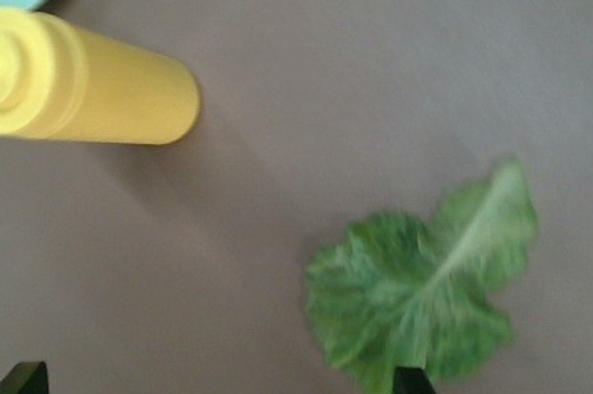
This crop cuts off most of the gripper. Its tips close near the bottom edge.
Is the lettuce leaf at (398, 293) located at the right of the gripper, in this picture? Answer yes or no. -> Yes.
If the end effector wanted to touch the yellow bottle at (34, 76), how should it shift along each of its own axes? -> Left by 3.7 inches, up by 3.5 inches and forward by 4.6 inches.
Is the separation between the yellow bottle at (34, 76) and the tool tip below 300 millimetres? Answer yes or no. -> Yes.
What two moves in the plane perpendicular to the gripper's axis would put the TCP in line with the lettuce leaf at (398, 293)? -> Right by 3.7 inches and down by 1.6 inches.
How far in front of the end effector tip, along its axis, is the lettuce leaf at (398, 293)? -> Approximately 7.6 inches.
